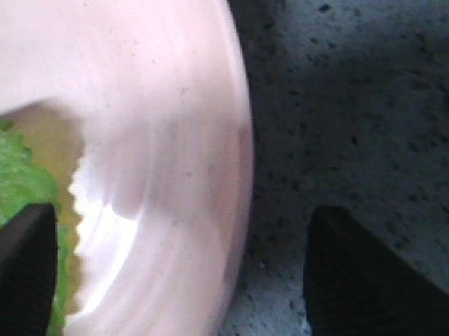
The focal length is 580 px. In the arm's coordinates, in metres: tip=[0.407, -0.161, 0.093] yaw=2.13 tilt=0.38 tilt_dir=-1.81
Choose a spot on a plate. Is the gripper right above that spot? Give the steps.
Plate: pixel (104, 45)
Where the gripper would land: (205, 223)
Gap right in the image ≈ -0.031 m
Gap up in the image ≈ 0.042 m
Image right, in the arm's axes = (cos(yaw), sin(yaw)) = (cos(2.13), sin(2.13)) = (-0.531, 0.848)
Image up, in the arm's axes = (-sin(yaw), cos(yaw)) = (-0.848, -0.531)
Move = gap right × image right + gap up × image up = -0.031 × (-0.531, 0.848) + 0.042 × (-0.848, -0.531) = (-0.019, -0.049) m
Goal = tip + move = (0.407, -0.161) + (-0.019, -0.049) = (0.388, -0.210) m
Length of the move = √((-0.019)² + (-0.049)²) = 0.053 m
Lined up (within 0.02 m)? 0.053 ≥ 0.02, so no
